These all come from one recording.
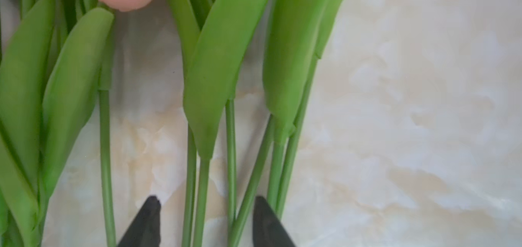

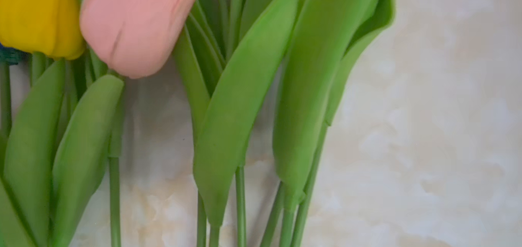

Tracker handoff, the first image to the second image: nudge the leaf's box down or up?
down

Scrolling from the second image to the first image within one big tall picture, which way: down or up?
down

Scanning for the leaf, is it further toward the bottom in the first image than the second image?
no

